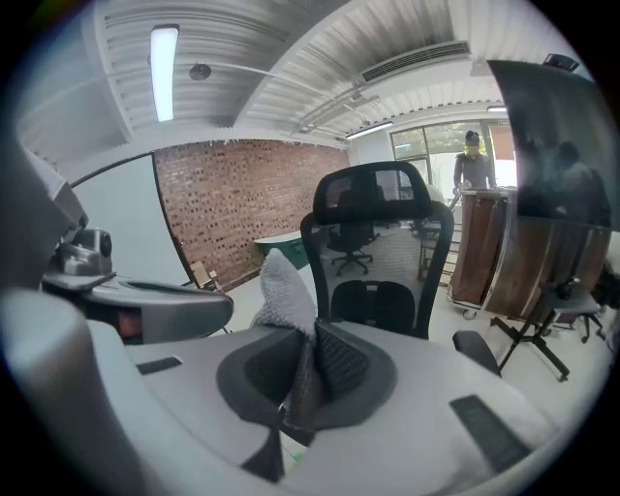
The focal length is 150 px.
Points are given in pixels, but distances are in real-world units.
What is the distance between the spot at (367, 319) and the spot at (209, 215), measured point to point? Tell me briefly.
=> They're about 231cm apart.
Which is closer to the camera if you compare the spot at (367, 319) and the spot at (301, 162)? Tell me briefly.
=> Looks like the spot at (367, 319).
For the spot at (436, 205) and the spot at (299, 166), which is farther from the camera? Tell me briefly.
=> I'd go with the spot at (299, 166).
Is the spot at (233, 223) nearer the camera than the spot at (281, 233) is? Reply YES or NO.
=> YES
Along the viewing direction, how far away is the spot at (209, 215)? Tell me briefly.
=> It's roughly 188cm from the lens.
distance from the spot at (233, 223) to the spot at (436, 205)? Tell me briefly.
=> Approximately 240cm.
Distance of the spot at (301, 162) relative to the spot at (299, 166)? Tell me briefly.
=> approx 12cm
